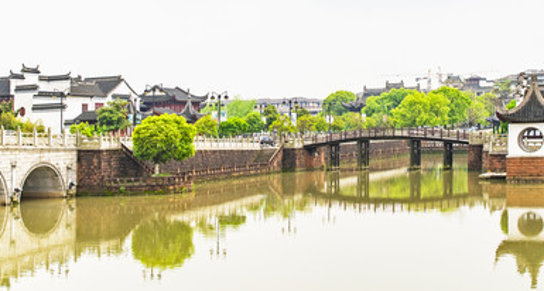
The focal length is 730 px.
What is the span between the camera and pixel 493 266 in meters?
16.8

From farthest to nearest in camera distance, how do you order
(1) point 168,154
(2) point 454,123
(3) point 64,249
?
(2) point 454,123
(1) point 168,154
(3) point 64,249

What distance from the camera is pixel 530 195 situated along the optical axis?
106ft

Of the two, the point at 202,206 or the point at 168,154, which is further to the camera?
the point at 168,154

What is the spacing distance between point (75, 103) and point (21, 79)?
4634 millimetres

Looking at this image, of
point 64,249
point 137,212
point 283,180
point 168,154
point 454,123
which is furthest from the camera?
point 454,123

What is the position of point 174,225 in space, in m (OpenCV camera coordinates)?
(-3.31, 2.72, 25.35)

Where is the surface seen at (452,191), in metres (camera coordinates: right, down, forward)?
(9.12, 2.32, 36.54)

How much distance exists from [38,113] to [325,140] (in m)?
23.9

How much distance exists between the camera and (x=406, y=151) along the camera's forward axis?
251 feet

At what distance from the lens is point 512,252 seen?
61.4 feet

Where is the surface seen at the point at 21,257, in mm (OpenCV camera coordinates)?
(-6497, 2928, 19632)

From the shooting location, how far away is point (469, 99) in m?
77.1

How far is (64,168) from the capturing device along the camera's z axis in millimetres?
33821

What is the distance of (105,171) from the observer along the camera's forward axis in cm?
3573

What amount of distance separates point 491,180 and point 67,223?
24.1 meters

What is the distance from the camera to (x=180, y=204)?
31800mm

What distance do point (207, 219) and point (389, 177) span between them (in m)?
23.6

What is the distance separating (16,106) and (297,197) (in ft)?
110

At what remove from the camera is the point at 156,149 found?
3605 cm

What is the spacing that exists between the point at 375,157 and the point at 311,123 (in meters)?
7.35

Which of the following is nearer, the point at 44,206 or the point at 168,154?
the point at 44,206
